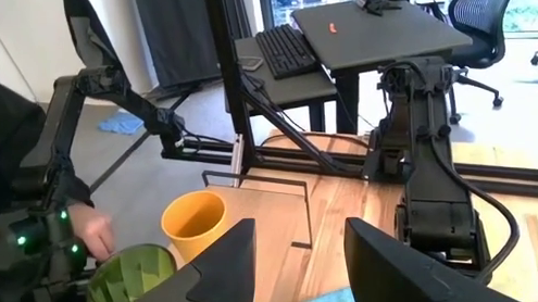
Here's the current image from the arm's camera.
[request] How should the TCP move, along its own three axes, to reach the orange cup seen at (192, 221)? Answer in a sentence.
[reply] It's 120 mm to the left, 180 mm down and 346 mm forward in the gripper's frame.
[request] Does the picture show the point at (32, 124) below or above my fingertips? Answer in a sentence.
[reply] The point at (32, 124) appears above the fingertips in the picture.
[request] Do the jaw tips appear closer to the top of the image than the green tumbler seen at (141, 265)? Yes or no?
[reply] Yes.
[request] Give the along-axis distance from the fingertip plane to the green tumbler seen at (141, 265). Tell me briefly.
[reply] 228 mm or so.
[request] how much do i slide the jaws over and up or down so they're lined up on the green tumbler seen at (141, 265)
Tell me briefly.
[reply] Translate 151 mm to the left and 172 mm down.
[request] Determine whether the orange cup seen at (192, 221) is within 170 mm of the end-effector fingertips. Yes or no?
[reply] no
